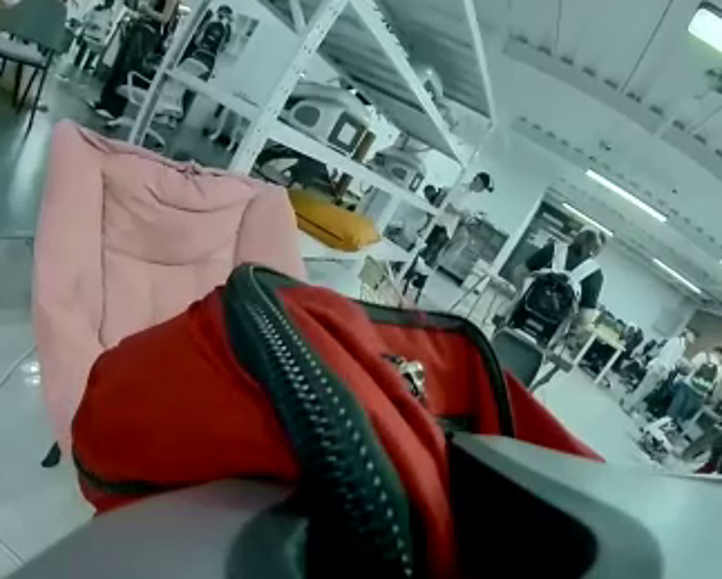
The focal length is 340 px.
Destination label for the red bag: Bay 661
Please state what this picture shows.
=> The picture shows a red bag with a dark zip in the foreground, with a pink padded chair, shelving and several people in a large indoor workspace behind it.
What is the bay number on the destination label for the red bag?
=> The bay number is 661.
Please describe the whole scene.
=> The view is tilted and shows a bright indoor workspace with white metal shelving, ceiling lights and a number of people in the background. A pink padded chair stands on the left, and a yellow cushion-like object lies near the shelving. In the foreground is a red fabric item with a dark zip, with grey gripper parts at the bottom edge.
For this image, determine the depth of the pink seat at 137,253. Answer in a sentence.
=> The camera is 69 cm from the pink seat at 137,253.
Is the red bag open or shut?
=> The red bag is open.
